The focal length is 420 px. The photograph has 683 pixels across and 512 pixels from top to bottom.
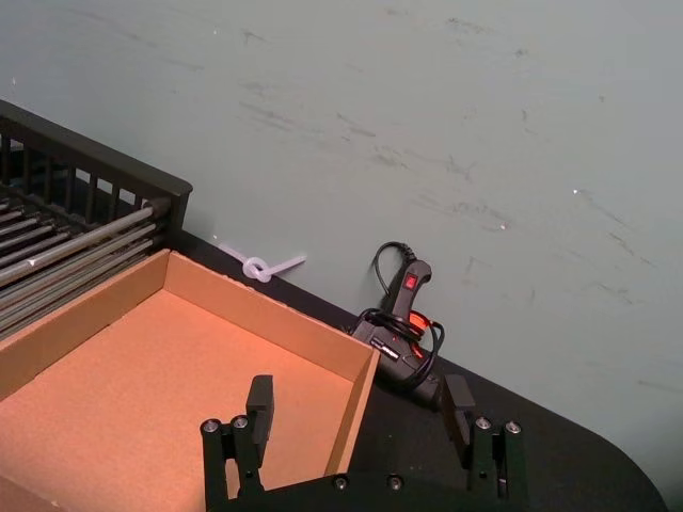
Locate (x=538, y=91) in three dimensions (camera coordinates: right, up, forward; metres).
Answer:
(0.148, 0.131, 0.318)

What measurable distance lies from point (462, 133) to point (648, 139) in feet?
0.436

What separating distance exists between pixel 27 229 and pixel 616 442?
576 millimetres

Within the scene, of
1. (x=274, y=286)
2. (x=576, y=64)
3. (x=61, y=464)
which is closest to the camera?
(x=61, y=464)

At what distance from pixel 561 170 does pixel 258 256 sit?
300 millimetres

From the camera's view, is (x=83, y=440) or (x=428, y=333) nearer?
(x=83, y=440)

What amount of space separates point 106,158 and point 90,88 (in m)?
0.152

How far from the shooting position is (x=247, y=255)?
0.460m

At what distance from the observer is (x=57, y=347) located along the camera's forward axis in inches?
10.53

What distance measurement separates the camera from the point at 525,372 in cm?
40.2

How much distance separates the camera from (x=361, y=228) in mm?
405

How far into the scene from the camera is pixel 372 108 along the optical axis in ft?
1.189

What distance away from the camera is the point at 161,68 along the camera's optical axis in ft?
1.362

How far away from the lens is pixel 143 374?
28.9 centimetres

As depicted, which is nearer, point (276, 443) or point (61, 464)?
point (61, 464)

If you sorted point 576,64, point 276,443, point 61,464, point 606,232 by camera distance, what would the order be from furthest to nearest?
1. point 606,232
2. point 576,64
3. point 276,443
4. point 61,464

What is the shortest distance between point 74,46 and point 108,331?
32.7 cm

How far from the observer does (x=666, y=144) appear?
30.3 centimetres

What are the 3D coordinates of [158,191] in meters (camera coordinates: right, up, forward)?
(-0.154, 0.059, 0.348)

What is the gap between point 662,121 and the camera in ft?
0.981

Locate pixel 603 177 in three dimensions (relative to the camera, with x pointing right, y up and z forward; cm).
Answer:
(20.1, 6.6, 32.3)

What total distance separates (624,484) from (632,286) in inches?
6.85
